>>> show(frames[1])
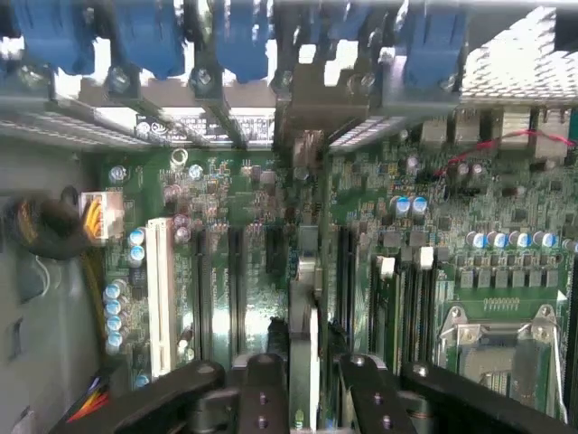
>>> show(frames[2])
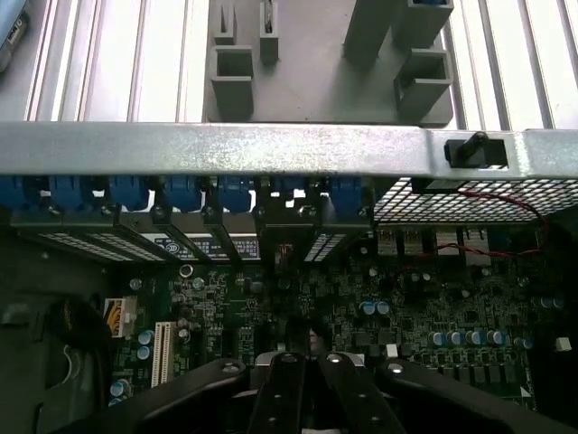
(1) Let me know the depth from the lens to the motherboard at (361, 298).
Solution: 24.3 cm
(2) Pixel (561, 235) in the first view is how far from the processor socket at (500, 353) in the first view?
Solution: 7.9 cm
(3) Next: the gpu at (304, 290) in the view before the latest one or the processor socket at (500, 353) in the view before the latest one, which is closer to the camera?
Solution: The gpu
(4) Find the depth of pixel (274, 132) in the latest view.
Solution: 10.6 cm
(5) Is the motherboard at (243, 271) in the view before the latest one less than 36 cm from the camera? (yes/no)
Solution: Yes
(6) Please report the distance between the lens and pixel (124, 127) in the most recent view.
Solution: 10.3 cm
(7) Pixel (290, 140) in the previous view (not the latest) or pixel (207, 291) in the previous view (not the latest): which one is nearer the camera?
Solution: Pixel (290, 140) in the previous view (not the latest)
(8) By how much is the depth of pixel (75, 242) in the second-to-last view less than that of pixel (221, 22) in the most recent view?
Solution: 13.4 cm
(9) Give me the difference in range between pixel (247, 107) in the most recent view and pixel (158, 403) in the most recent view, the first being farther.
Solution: 19.8 cm
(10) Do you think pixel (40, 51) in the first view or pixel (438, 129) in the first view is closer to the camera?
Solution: Pixel (40, 51) in the first view
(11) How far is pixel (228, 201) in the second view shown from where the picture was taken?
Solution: 13.3 cm
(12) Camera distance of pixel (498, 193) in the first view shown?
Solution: 20.4 cm
